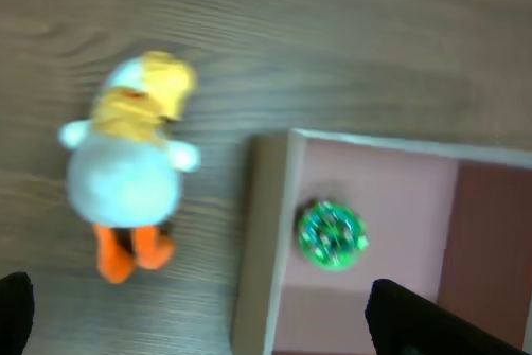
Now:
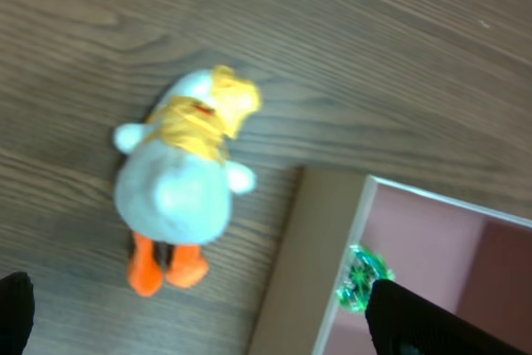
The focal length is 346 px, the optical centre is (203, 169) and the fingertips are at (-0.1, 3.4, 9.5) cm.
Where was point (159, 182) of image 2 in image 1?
[99, 171]
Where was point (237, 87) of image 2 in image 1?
[167, 68]
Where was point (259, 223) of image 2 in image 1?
[223, 198]
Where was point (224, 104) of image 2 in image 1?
[156, 87]
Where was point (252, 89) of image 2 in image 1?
[182, 68]
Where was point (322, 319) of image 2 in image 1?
[271, 284]
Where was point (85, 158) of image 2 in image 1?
[44, 161]
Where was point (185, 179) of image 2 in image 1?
[123, 164]
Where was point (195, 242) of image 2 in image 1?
[148, 224]
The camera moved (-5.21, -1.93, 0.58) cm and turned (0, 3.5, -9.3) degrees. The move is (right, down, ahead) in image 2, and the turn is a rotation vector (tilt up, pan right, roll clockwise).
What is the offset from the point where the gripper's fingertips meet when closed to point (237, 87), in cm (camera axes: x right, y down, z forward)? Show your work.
Match in image 1: (167, 68)
Lens distortion: small
Corrected for the turn = (167, 68) rotated by (0, -3.5, 9.3) degrees = (163, 61)
Shift in x = 163 - 237 = -74 px
Pixels from centre = 163 - 203 = -40 px
Depth = (focal length * move right - pixels from centre * move ahead) / shift = (346 * (-5.21) - (-40) * 0.58) / (-74) = (-1802.66 - (-23.2)) / (-74) = -1779.46 / (-74) = 24.0 cm
Right of the camera = (x - centre x) * depth / focal length = (237 - 203) * 24.0 / 346 = 2.4 cm
Down from the camera = (y - centre y) * depth / focal length = (87 - 169) * 24.0 / 346 = -5.7 cm
From the fingertips = (right, down, depth) - fingertips = (2.4, -5.7, 24.0) - (-0.1, 3.4, 9.5) = (2.5, -9.1, 14.5) cm
Between the fingers? no
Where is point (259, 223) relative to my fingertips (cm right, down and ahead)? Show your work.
Match in image 1: (223, 198)
Lens distortion: small
Corrected for the turn = (223, 198) rotated by (0, -3.5, 9.3) degrees = (197, 199)
Shift in x = 197 - 259 = -62 px
Pixels from centre = 197 - 203 = -6 px
Depth = (focal length * move right - pixels from centre * move ahead) / shift = (346 * (-5.21) - (-6) * 0.58) / (-62) = (-1802.66 - (-3.48)) / (-62) = -1799.18 / (-62) = 29.0 cm
Right of the camera = (x - centre x) * depth / focal length = (259 - 203) * 29.0 / 346 = 4.7 cm
Down from the camera = (y - centre y) * depth / focal length = (223 - 169) * 29.0 / 346 = 4.5 cm
From the fingertips = (right, down, depth) - fingertips = (4.7, 4.5, 29.0) - (-0.1, 3.4, 9.5) = (4.8, 1.1, 19.5) cm
Between the fingers? no
